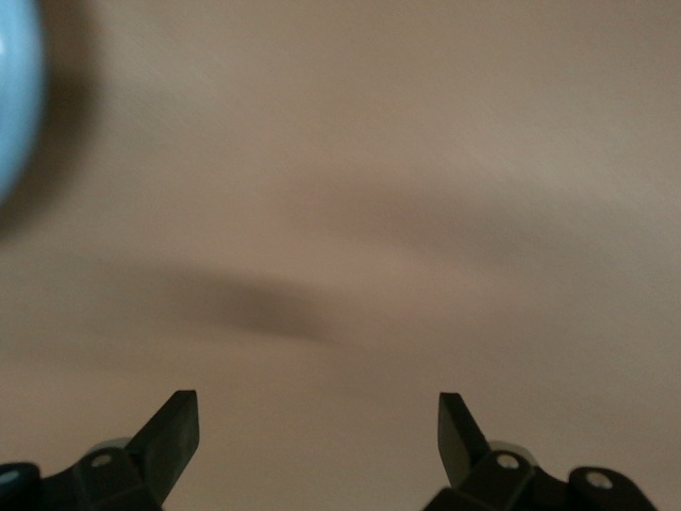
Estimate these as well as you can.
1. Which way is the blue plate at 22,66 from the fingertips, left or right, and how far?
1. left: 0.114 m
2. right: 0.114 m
1
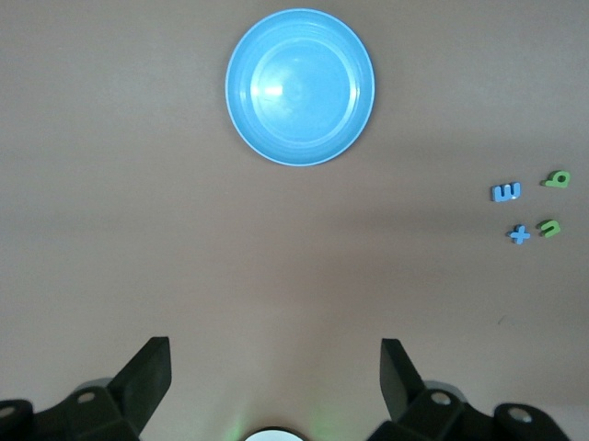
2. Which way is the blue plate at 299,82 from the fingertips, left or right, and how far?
right: 0.013 m
